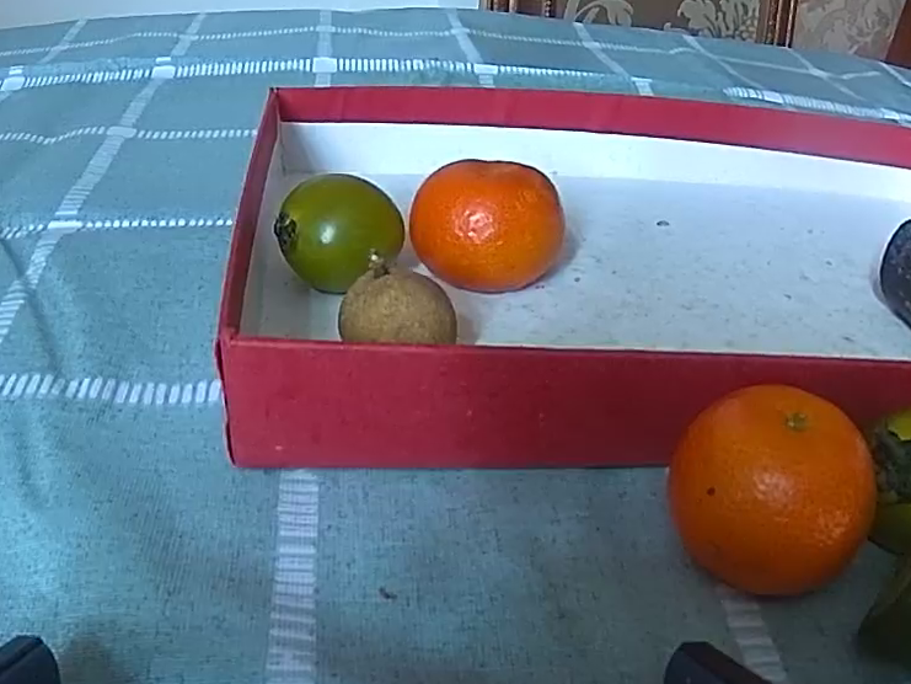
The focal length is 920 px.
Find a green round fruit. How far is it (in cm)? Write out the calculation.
Position in the image: (337, 225)
Endpoints: (286, 261), (387, 194)
Size in pixels = √((387 − 286)² + (261 − 194)²) = 121 px
True size ≈ 3.4 cm
Depth = focal length × true size / size in pixels = 920 × 3.4 / 121 = 25.9 cm
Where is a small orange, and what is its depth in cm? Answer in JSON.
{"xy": [773, 469], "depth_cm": 16.0}
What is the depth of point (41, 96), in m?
0.45
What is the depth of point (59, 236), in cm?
30.2
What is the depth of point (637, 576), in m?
0.18
